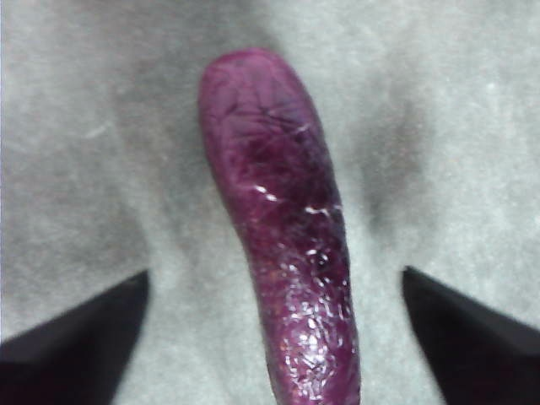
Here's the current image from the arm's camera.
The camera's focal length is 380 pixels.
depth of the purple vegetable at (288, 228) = 11.6 cm
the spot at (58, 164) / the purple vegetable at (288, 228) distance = 8.7 cm
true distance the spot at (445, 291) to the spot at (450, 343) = 1.4 cm
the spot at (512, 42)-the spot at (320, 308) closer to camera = the spot at (320, 308)
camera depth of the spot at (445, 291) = 11.0 cm
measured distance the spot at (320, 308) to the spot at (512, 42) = 14.1 cm
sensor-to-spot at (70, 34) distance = 13.6 cm
